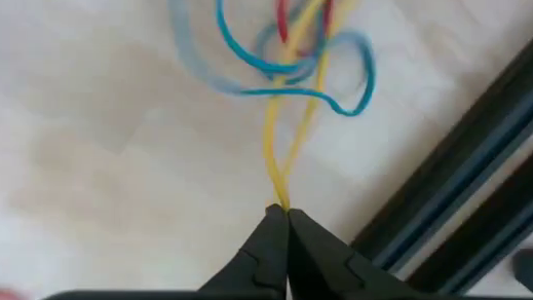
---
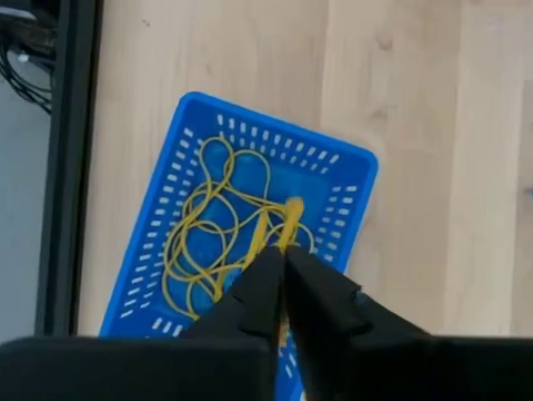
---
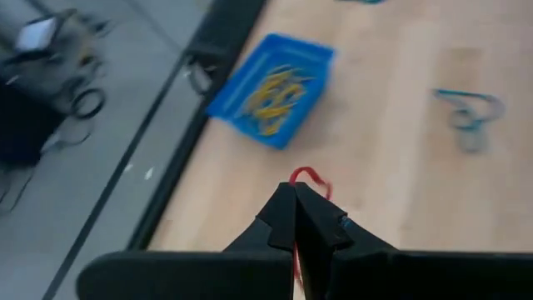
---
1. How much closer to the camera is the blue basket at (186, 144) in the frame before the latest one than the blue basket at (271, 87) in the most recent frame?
0.195 m
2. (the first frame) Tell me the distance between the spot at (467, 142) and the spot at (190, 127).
0.135 m
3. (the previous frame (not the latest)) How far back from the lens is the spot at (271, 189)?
0.245 m
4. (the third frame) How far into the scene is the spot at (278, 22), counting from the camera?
0.482 m
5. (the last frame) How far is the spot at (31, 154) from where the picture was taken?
1.858 m
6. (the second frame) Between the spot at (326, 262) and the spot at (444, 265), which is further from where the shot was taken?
the spot at (444, 265)
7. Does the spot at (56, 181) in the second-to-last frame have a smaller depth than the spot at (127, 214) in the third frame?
yes
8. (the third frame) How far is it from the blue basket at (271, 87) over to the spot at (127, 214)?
1.345 m
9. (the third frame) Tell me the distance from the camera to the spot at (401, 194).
0.299 m
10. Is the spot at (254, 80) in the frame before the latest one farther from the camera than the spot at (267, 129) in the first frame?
yes
